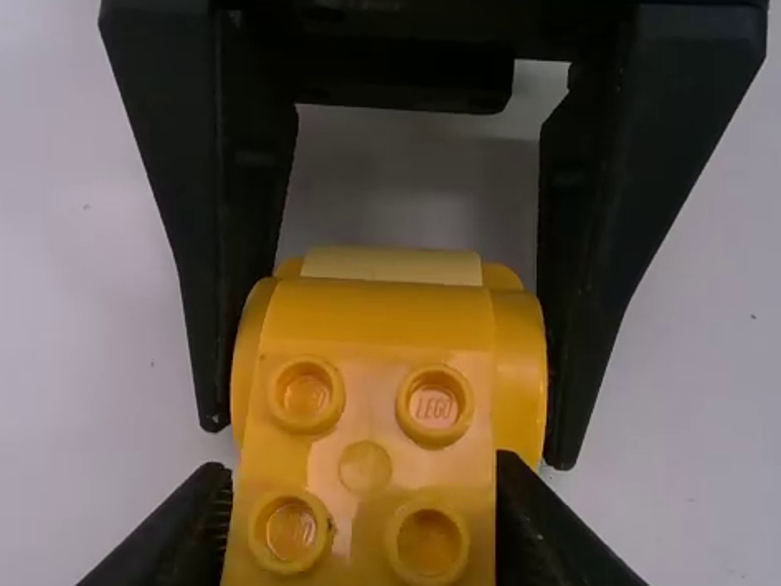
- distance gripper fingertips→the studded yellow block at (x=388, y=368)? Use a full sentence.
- From the fingertips, the distance to the studded yellow block at (x=388, y=368) comes to 2 cm.
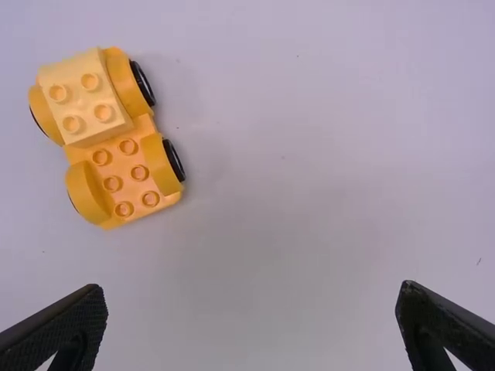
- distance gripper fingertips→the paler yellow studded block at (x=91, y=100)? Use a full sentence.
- From the fingertips, the distance to the paler yellow studded block at (x=91, y=100) comes to 12 cm.
